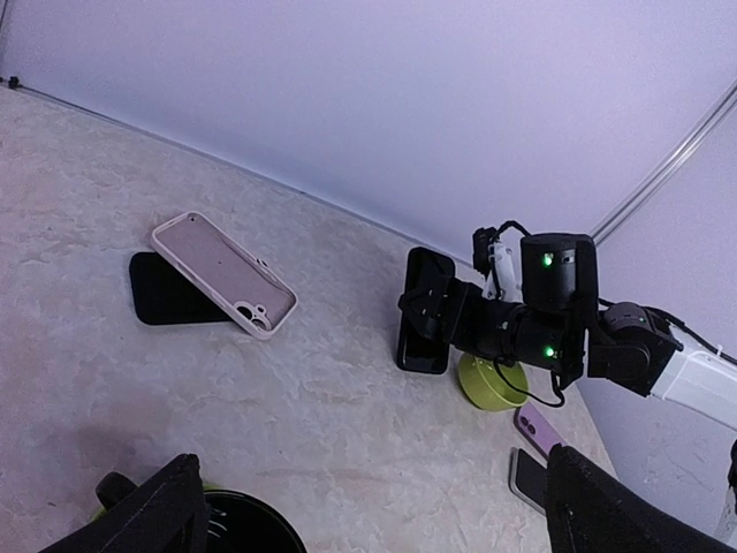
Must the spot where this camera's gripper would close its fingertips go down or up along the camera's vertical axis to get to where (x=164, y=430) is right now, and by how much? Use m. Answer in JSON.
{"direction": "down", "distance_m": 0.062}

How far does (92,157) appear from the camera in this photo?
378 millimetres

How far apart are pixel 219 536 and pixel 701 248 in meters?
0.936

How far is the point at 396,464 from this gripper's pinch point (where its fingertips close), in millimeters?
305

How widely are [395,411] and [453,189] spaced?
0.426 meters

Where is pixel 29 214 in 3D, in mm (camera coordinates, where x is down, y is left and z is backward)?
(-58, 317, -282)

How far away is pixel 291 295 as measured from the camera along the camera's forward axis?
41.7 centimetres

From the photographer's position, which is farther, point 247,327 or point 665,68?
point 665,68

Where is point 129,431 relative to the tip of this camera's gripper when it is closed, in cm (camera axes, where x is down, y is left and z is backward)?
(5.9, 17.2, -14.6)

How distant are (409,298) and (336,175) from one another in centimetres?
27.3

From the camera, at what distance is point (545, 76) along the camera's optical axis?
1.834ft

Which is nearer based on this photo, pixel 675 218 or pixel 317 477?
pixel 317 477

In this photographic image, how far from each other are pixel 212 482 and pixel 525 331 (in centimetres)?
29.7

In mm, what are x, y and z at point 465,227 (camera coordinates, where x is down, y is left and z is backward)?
(-95, -186, -771)

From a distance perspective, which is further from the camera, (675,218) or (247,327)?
(675,218)

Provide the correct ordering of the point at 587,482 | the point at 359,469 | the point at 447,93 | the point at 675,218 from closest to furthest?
the point at 587,482 < the point at 359,469 < the point at 447,93 < the point at 675,218

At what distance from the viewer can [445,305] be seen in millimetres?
425

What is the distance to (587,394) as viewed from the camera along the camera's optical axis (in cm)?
80.1

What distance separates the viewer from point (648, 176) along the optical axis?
76.9 centimetres

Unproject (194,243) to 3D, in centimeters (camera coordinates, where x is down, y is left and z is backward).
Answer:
(-3.3, 17.4, -37.7)

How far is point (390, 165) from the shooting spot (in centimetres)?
63.6

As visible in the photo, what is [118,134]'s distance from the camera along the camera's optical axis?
426mm

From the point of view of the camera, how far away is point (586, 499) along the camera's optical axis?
7.1 centimetres

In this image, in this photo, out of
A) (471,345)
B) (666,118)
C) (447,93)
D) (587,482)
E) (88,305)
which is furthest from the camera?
(666,118)

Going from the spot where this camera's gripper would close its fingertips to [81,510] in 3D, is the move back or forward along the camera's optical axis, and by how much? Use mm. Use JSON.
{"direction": "forward", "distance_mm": 87}

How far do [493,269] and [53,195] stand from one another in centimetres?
46.7

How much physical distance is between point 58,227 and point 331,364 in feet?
0.999
